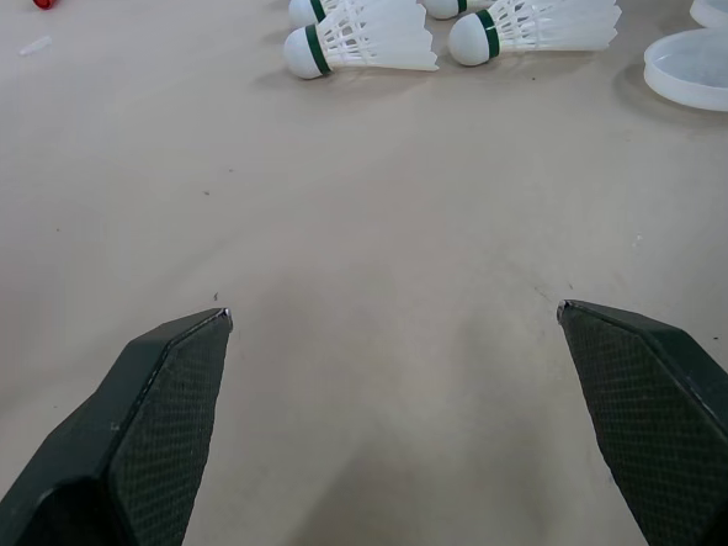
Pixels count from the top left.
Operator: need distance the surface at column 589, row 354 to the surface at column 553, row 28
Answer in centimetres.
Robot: 21.4 centimetres
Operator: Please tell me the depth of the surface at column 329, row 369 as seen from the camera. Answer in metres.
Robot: 0.138 metres
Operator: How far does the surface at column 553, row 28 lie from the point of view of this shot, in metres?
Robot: 0.244 metres
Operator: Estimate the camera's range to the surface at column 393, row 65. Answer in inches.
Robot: 10.0 inches
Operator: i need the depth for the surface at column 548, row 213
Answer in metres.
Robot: 0.175 metres
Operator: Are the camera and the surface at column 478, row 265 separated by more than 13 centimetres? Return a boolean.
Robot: true
